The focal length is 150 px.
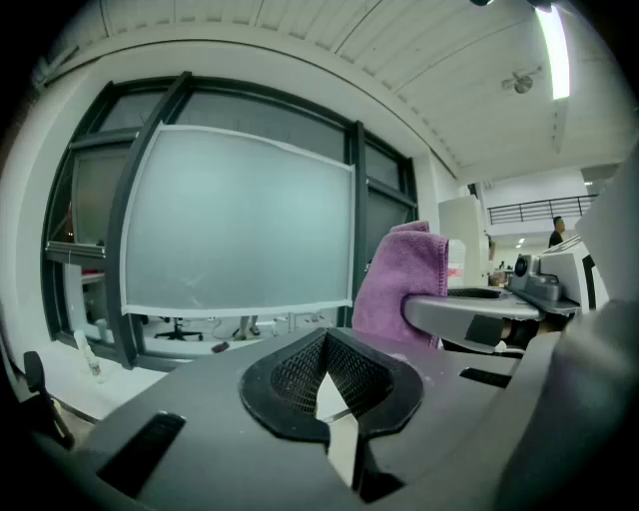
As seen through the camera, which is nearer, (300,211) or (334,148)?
(300,211)

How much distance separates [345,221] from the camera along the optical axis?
126.0cm

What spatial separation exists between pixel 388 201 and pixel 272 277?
1353mm

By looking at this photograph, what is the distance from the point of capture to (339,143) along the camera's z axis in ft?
4.26

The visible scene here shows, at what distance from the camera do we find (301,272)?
3.509 ft

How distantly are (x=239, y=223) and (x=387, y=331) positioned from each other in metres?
0.99

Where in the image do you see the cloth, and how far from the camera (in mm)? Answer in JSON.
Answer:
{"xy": [399, 284], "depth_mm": 118}

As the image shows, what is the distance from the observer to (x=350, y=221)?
126.9cm

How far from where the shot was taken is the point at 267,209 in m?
0.96

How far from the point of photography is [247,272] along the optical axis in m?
0.90

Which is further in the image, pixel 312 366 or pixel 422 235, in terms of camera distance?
pixel 422 235

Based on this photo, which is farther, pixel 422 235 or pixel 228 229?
pixel 228 229

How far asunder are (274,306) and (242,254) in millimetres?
415

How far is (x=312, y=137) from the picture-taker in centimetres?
115.9

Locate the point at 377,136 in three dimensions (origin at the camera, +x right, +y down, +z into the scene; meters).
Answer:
(0.654, -1.382, 1.419)

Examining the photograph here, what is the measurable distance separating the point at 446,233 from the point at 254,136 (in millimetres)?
2057

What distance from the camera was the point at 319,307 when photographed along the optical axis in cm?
113.2

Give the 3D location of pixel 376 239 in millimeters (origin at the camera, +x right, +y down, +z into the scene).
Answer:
(527, -155, 1378)
